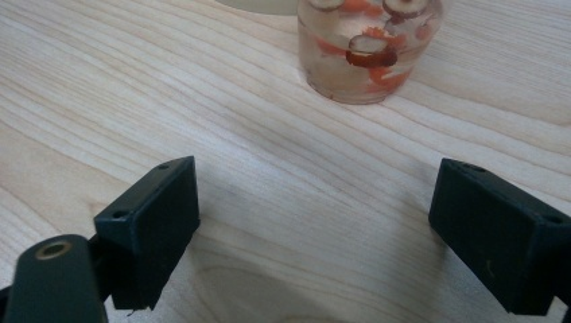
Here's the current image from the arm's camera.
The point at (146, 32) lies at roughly 6 inches from the camera.
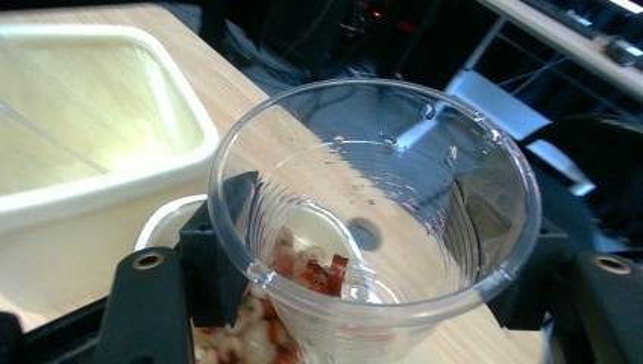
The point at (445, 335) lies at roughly 14 inches from the camera.
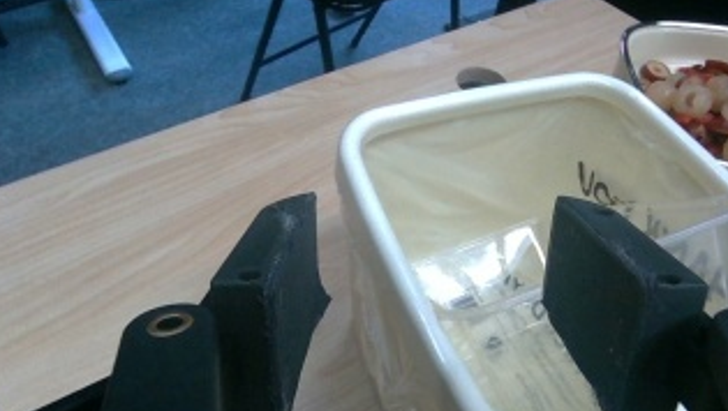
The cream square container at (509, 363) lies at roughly 11 inches from the camera.
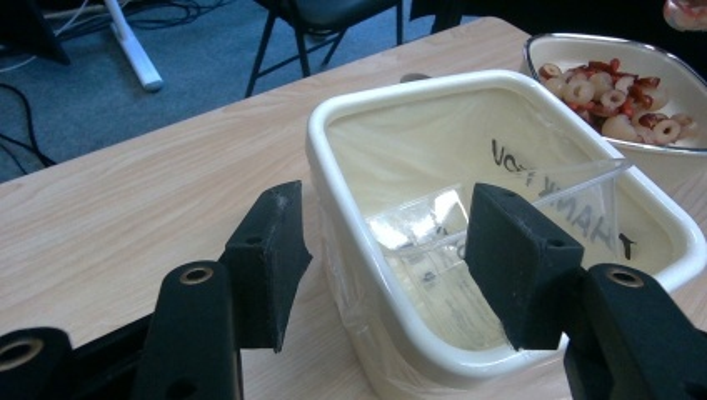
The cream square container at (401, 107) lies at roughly 9 inches from the camera.
